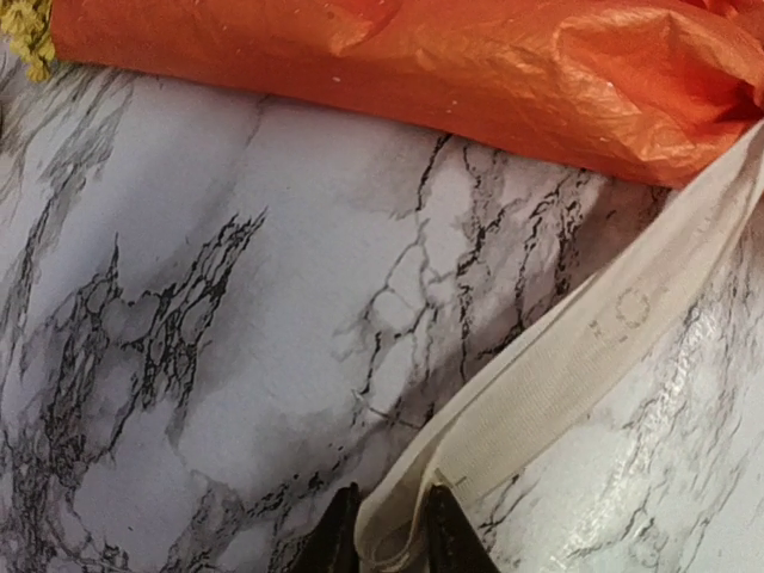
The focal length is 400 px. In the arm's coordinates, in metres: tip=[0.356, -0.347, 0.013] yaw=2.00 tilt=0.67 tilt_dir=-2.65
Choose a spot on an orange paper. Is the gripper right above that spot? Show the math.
Orange paper: at (638, 90)
Spot straight below the gripper: (393, 504)
Offset right in the image ≈ 0.068 m
Offset up in the image ≈ 0.101 m
Image right, in the arm's axes = (cos(yaw), sin(yaw)) = (cos(2.00), sin(2.00)) = (-0.416, 0.909)
Image up, in the arm's axes = (-sin(yaw), cos(yaw)) = (-0.909, -0.416)
Move = offset right * image right + offset up * image up = 0.068 * (-0.416, 0.909) + 0.101 * (-0.909, -0.416) = (-0.120, 0.020) m
New position = tip + move = (0.356, -0.347) + (-0.120, 0.020) = (0.236, -0.327) m
Length of the move = sqrt((-0.120)^2 + 0.020^2) = 0.122 m
Lined up (within 0.02 m)? 0.122 >= 0.02, so no
